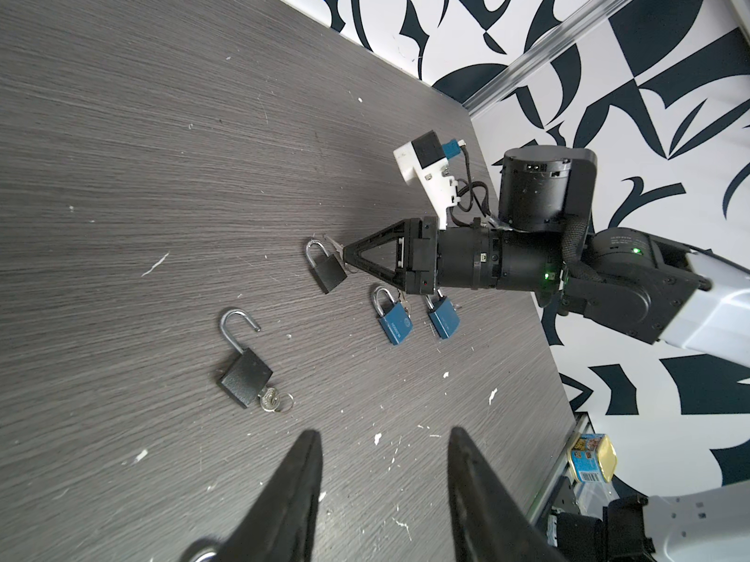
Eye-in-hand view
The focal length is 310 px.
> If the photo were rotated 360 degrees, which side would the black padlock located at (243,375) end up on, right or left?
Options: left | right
left
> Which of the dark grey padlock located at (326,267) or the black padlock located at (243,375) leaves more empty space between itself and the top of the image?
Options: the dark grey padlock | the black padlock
the black padlock
